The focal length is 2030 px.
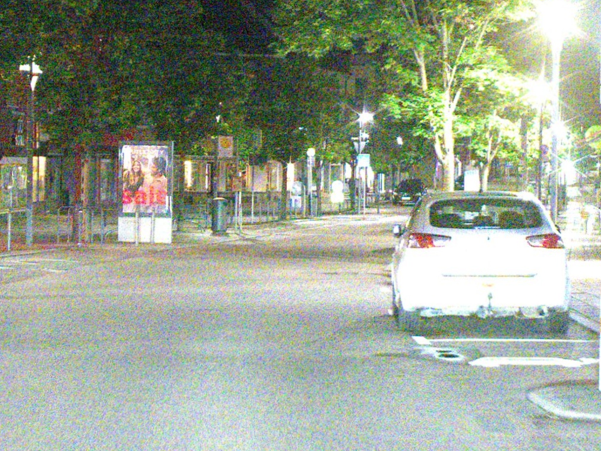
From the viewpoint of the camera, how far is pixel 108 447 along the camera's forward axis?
1191 centimetres

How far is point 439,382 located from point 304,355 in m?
2.60

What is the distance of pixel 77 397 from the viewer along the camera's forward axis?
47.6 feet

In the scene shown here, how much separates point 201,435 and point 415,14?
1117 inches

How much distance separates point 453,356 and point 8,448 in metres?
6.89

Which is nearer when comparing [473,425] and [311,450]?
[311,450]

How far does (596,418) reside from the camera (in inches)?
514

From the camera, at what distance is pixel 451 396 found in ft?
48.1

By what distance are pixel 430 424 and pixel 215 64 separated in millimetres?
51211

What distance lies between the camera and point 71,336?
20.2 m

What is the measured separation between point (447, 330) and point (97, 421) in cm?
842

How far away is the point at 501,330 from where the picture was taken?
21038 mm

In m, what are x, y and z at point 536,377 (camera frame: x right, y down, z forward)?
(1.86, 1.19, 16.08)

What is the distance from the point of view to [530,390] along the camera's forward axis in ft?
49.6

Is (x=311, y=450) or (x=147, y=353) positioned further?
(x=147, y=353)

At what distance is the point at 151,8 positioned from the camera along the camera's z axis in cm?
5078

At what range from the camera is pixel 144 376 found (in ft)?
53.3

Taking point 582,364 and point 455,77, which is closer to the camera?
point 582,364

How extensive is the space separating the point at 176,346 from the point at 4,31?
24278 millimetres

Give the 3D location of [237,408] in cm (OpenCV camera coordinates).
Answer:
(-43, 125, 1398)

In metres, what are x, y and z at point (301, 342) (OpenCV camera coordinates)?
(0.01, 1.12, 19.52)

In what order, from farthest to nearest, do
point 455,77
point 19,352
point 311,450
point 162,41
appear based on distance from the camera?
point 162,41 → point 455,77 → point 19,352 → point 311,450

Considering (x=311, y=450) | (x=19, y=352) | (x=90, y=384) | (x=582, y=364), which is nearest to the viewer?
(x=311, y=450)
